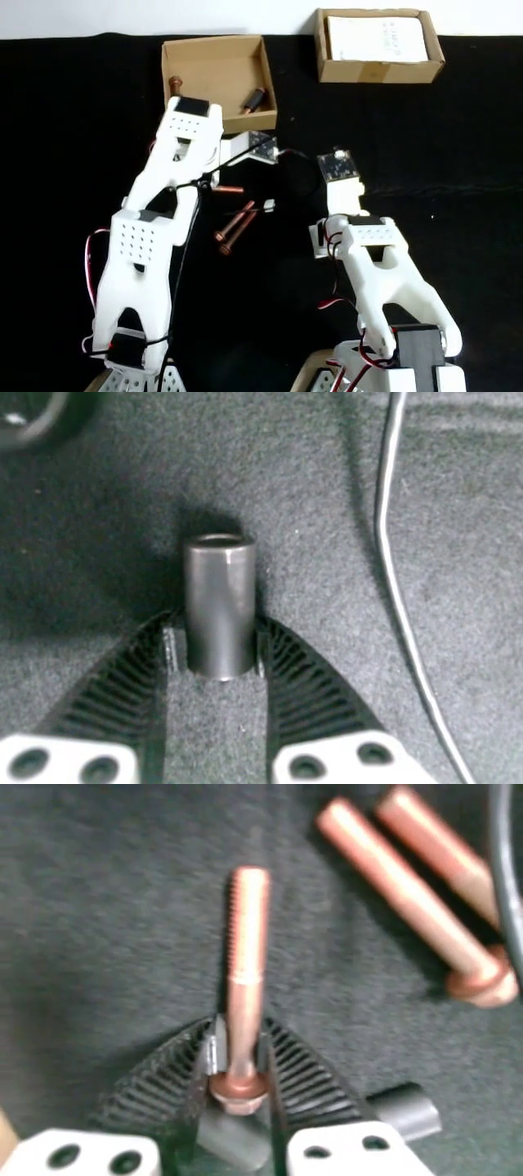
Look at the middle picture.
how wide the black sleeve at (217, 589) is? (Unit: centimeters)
1.9 centimeters
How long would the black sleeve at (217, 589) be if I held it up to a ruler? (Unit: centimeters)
3.8 centimeters
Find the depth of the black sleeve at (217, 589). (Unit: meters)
0.107 meters
